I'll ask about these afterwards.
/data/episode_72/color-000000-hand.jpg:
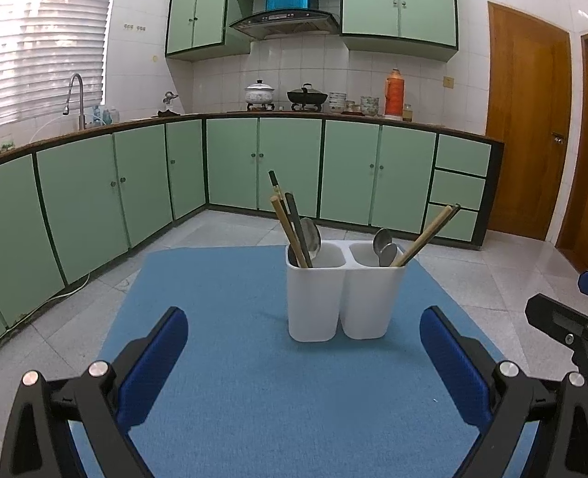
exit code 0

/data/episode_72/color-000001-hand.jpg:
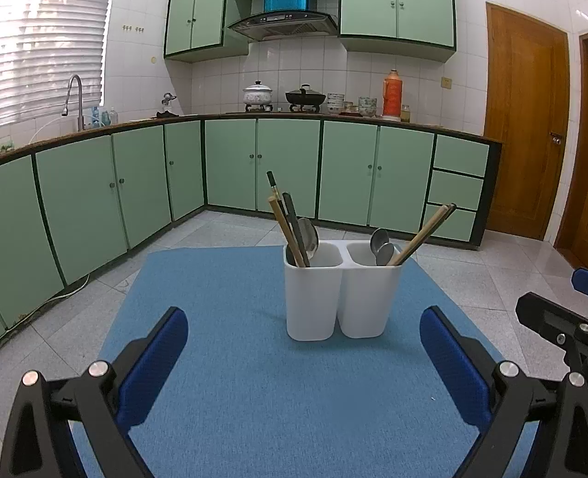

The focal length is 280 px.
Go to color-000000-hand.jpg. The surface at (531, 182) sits 1.80 m from the camera.
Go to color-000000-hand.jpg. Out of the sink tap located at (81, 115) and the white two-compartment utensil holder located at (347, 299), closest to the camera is the white two-compartment utensil holder.
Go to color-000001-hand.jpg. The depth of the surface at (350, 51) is 1.90 m.
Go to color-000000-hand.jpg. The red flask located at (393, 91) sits 1.53 m from the camera.
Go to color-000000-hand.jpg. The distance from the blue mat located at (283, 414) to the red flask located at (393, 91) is 1.80 m.
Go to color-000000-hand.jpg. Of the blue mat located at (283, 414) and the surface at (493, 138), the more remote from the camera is the surface at (493, 138).
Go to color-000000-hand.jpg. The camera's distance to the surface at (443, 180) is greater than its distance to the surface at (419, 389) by 1.31 m.
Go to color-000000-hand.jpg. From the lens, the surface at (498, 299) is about 1.21 m away.
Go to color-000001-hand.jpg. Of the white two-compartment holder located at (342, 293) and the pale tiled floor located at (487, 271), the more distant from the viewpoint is the pale tiled floor.
